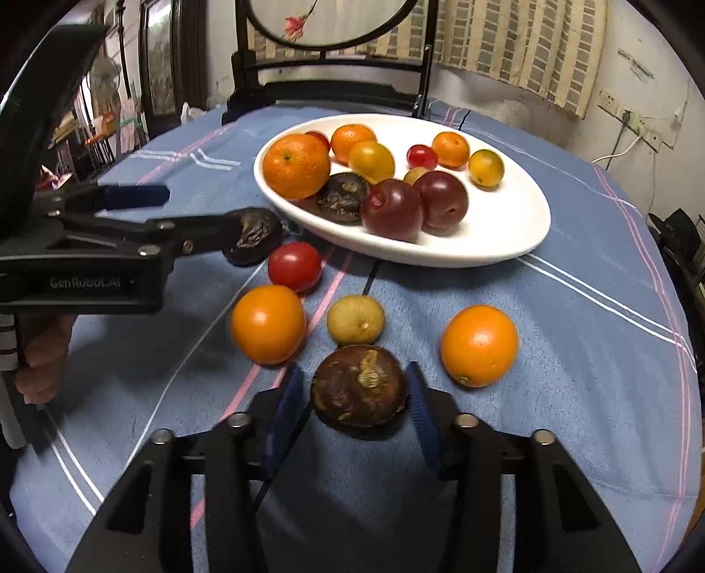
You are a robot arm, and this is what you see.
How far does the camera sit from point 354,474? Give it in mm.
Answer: 98 mm
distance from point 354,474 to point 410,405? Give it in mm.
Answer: 40 mm
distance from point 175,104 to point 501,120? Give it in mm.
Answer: 1626 mm
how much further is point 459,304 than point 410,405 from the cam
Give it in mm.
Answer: 36 mm
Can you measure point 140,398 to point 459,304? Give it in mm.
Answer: 193 mm
